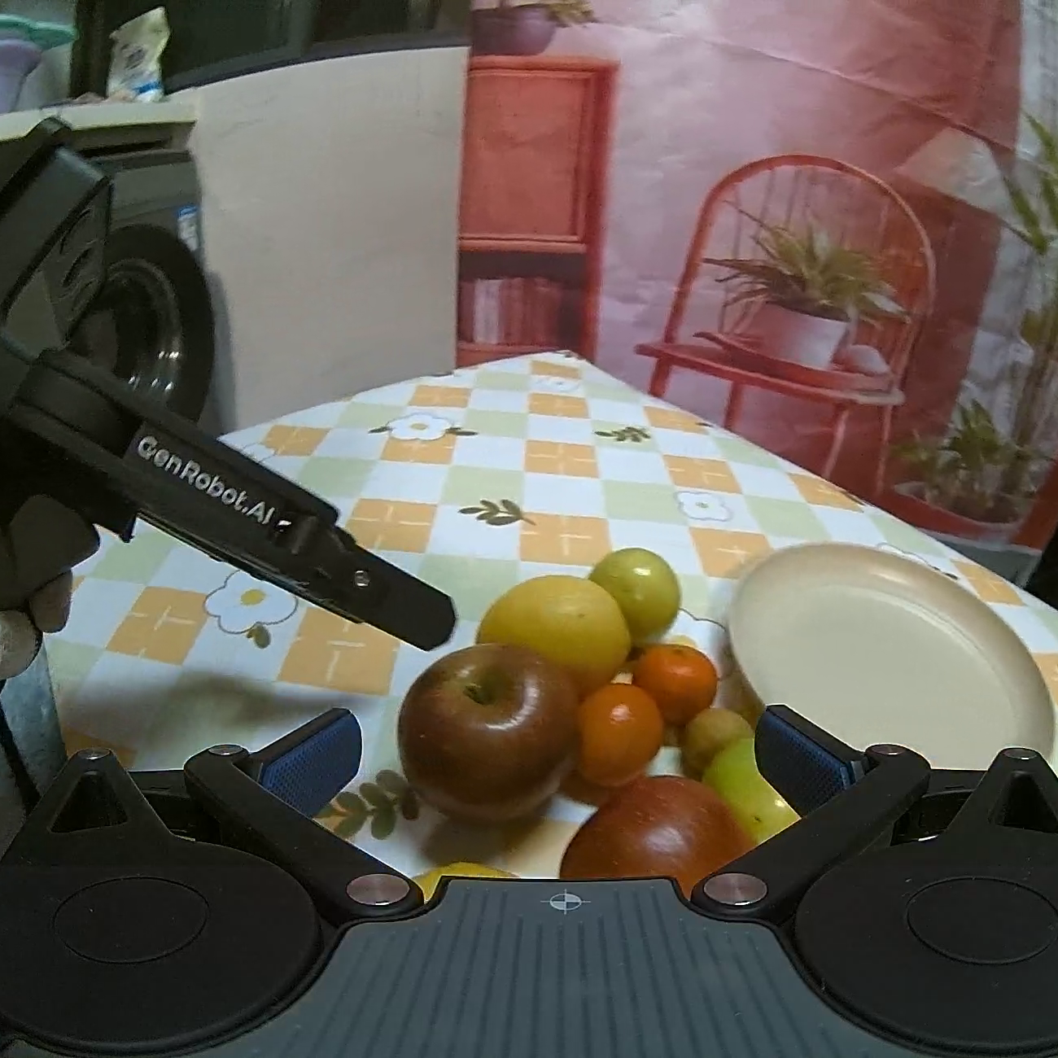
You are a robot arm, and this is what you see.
**Moving the green fruit at (637,578) and the apple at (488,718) only sideways so that one eclipses the other as seen from the camera, which does the eclipsing, the green fruit at (637,578) or the apple? Answer in JSON.**
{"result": "the apple"}

**Is the sign of range_to(the green fruit at (637,578)) minus range_to(the apple) negative or positive? Answer in JSON.**
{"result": "positive"}

